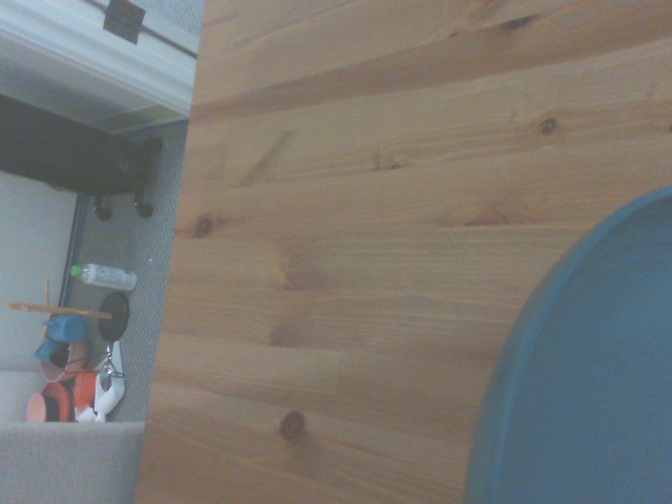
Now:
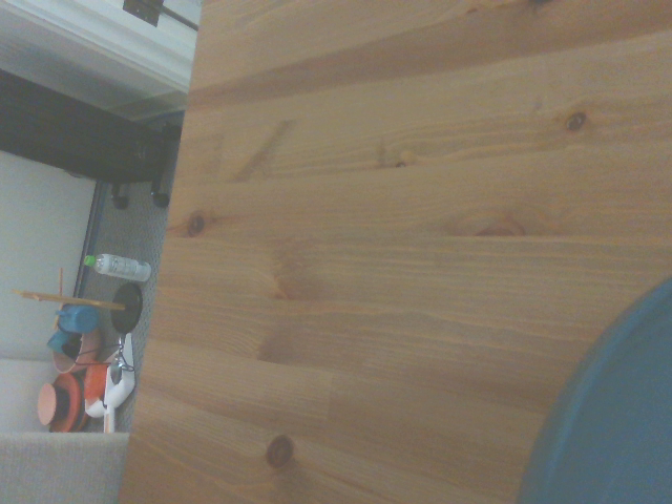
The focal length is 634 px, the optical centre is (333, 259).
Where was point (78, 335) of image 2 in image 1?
[66, 344]
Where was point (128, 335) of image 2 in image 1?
[116, 343]
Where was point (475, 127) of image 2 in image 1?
[460, 132]
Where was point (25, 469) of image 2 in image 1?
[50, 456]
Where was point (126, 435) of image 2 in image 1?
[141, 423]
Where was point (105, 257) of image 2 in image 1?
[91, 267]
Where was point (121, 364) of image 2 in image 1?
[110, 371]
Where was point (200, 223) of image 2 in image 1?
[207, 225]
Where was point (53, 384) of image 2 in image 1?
[41, 394]
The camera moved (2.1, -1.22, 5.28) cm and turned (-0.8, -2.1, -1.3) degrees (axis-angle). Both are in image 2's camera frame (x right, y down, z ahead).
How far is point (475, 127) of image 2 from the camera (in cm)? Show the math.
In image 1: (460, 132)
Lens distortion: small
Corrected for the turn = (460, 132) rotated by (0.8, 2.1, 1.3) degrees = (488, 125)
Shift in x = 488 - 475 = 13 px
Pixels from centre = 488 - 333 = 155 px
Depth = (focal length · move right - pixels from centre · move ahead) / shift = (634 · 2.1 - 155 · 5.28) / 13 = (1331.4 - 818.4) / 13 = 513 / 13 = 39.5 cm
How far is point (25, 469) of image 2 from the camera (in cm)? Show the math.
In image 1: (50, 456)
Lens distortion: small
Corrected for the turn = (50, 456) rotated by (0.8, 2.1, 1.3) degrees = (74, 437)
Shift in x = 74 - 25 = 49 px
Pixels from centre = 74 - 333 = -259 px
Depth = (focal length · move right - pixels from centre · move ahead) / shift = (634 · 2.1 - (-259) · 5.28) / 49 = (1331.4 - (-1367.52)) / 49 = 2698.92 / 49 = 55.1 cm
